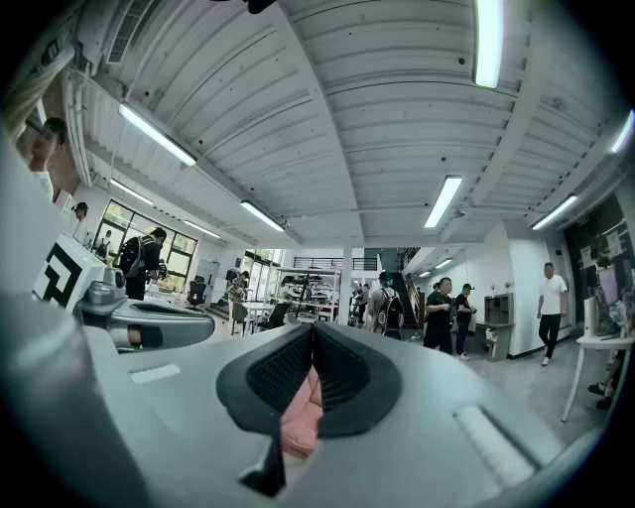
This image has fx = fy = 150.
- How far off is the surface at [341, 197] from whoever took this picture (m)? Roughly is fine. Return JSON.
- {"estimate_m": 2.44}
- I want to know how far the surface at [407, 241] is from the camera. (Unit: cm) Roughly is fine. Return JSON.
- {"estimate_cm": 338}
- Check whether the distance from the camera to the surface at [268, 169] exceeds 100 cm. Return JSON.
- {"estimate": true}
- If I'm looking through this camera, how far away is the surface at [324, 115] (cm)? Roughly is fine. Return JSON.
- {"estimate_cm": 106}
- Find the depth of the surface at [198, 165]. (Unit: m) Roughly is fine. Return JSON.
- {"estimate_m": 1.65}
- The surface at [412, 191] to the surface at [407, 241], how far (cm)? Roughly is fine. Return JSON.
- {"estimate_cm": 173}
